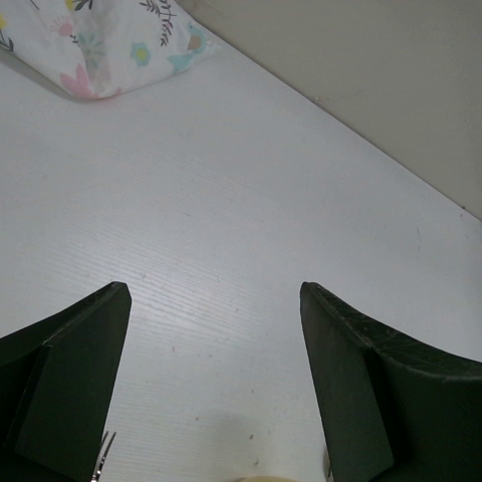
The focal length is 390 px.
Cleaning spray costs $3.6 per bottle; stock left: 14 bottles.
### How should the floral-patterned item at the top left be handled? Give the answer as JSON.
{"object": "floral-patterned item", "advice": "Grip a loose edge gently and lift slowly, in case something is resting on it out of view."}

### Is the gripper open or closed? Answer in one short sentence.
The gripper is open.

### Sideways distance, fingertips to the spot at x=74, y=40?
Left: 14.3 centimetres

### how far ahead of the gripper tips is the spot at x=74, y=40 along its axis
31.7 centimetres

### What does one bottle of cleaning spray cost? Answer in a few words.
$3.6 per bottle

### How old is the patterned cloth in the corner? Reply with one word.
Unknown

